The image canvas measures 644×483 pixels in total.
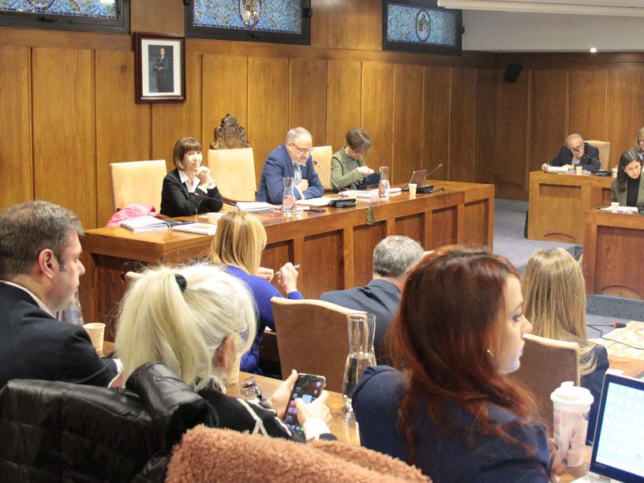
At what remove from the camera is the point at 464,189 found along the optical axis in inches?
303

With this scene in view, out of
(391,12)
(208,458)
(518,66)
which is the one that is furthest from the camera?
(518,66)

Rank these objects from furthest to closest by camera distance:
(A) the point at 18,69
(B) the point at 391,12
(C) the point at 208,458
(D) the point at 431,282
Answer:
(B) the point at 391,12 > (A) the point at 18,69 > (D) the point at 431,282 > (C) the point at 208,458

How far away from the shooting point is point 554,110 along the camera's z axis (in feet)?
40.5

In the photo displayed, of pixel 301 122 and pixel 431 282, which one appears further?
pixel 301 122

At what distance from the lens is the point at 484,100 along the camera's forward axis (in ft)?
40.5

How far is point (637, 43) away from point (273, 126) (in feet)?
16.5

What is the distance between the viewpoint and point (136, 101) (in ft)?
24.2

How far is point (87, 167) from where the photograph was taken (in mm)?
7068

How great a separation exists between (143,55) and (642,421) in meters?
5.90

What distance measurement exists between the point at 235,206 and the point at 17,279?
385 cm

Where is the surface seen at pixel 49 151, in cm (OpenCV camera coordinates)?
(-191, -64, 680)

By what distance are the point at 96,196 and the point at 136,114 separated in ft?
2.37

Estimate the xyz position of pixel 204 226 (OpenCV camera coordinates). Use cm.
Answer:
(-64, -8, 527)

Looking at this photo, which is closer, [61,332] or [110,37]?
[61,332]

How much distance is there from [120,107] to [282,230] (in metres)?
2.28

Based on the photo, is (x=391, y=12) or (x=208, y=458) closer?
(x=208, y=458)

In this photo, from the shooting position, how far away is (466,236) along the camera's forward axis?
780 centimetres

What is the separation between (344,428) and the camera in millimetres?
2460

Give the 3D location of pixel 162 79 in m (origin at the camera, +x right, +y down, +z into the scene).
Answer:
(-1.25, -1.27, 7.54)

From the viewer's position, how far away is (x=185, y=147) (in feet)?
19.9

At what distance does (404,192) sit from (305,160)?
2.74 feet

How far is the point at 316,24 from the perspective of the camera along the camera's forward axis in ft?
29.6
